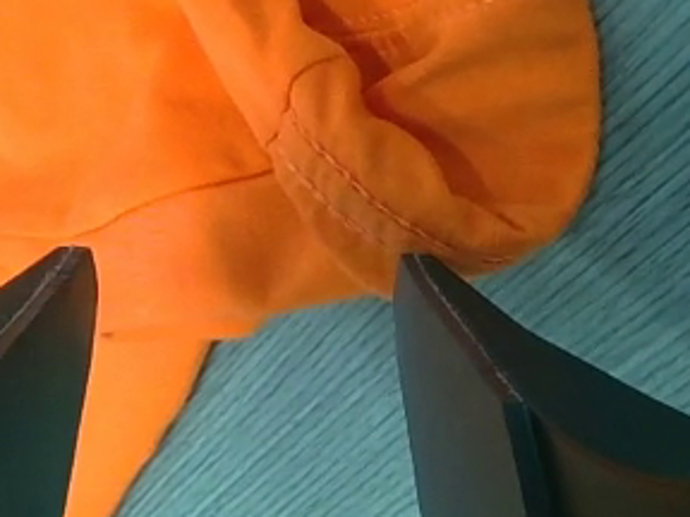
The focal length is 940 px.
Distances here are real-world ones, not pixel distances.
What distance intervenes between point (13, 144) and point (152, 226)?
7.7 cm

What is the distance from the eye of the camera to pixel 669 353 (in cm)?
15.7

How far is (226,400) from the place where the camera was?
0.224m

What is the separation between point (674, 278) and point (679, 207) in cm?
1.2

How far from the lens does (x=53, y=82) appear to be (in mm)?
225

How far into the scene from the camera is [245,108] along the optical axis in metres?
0.162

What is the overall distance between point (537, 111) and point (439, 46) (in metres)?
0.019

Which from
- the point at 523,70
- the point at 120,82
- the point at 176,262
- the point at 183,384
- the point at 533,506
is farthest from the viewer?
the point at 183,384

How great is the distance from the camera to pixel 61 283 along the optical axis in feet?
0.408

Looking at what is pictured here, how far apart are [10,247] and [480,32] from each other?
0.433 ft

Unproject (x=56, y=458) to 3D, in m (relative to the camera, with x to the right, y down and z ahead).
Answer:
(-0.038, 0.026, 0.124)

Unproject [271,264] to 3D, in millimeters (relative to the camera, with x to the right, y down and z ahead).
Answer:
(-13, 1, 167)

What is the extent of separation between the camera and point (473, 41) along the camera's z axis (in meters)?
0.149

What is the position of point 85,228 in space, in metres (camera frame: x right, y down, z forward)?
(-0.057, -0.007, 0.200)

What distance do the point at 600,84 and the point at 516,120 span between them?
0.054 feet

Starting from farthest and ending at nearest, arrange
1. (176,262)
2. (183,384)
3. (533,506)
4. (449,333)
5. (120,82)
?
(183,384) > (120,82) > (176,262) > (449,333) > (533,506)

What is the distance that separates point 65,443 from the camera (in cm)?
12.8

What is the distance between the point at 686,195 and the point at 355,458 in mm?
89

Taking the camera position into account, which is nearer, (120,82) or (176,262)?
(176,262)

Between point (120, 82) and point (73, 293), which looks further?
point (120, 82)

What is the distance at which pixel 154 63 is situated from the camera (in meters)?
0.194

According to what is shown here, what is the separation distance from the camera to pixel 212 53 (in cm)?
16.6

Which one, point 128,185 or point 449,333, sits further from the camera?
point 128,185
